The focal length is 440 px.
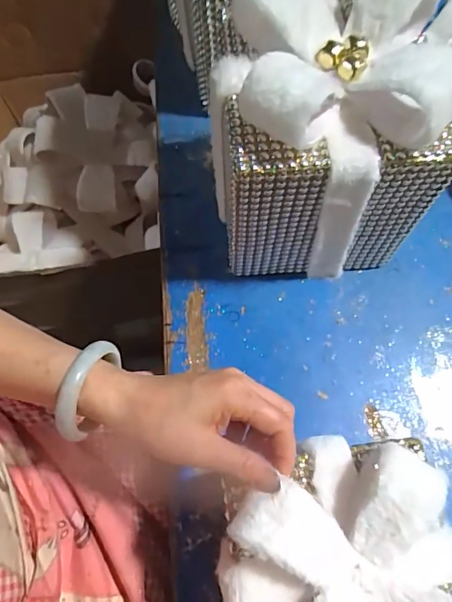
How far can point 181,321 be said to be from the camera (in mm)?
527

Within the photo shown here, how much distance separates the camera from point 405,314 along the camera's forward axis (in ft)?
1.754

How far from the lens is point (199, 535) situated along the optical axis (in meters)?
0.439

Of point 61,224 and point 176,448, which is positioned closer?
point 176,448

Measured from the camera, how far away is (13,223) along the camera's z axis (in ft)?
3.516

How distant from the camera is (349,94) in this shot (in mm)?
387

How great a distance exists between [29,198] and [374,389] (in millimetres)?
861

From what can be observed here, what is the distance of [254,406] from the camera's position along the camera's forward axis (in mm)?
293

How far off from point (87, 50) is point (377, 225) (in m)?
1.058

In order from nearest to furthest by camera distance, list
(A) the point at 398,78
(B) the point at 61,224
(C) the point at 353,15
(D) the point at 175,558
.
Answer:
(A) the point at 398,78, (C) the point at 353,15, (D) the point at 175,558, (B) the point at 61,224

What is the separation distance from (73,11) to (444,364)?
1.148 meters

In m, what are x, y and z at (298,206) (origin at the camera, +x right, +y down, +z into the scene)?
(0.070, -0.091, 0.417)

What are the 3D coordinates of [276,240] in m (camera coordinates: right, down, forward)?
(0.056, -0.066, 0.476)

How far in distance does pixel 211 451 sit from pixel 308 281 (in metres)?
0.311

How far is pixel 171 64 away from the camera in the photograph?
1161mm

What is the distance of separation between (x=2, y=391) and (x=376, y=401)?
0.376 m

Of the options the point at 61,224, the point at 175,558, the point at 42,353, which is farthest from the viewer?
the point at 61,224

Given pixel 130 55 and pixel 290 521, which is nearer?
pixel 290 521

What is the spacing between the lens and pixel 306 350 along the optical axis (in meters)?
0.514

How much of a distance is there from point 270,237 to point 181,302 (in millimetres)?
141

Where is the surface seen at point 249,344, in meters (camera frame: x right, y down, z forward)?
(0.029, 0.051, 0.519)

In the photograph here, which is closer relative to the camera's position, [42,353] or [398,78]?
[42,353]

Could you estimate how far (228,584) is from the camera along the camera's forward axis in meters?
0.293
